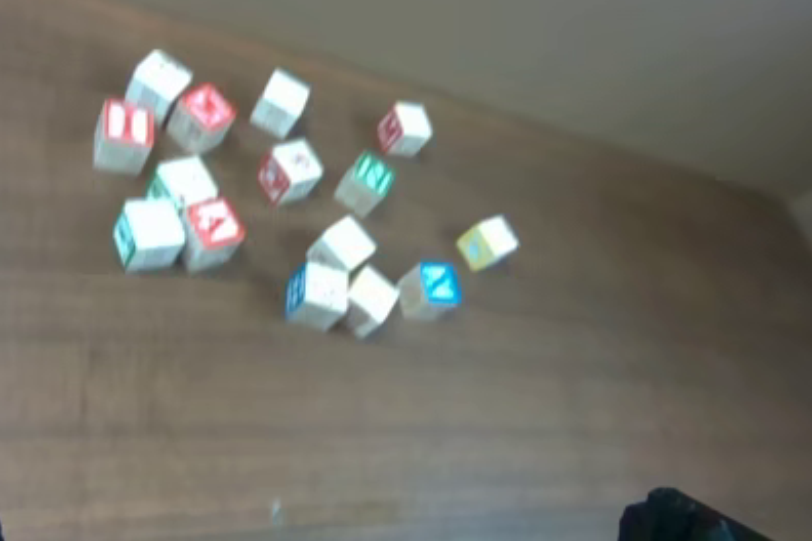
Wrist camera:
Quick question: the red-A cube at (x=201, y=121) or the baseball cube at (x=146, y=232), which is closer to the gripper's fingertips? The baseball cube.
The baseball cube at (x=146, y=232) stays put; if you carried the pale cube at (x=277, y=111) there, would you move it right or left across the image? Left.
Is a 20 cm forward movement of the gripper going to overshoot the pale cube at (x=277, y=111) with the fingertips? No.
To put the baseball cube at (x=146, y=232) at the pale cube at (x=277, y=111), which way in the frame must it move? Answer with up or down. Up.
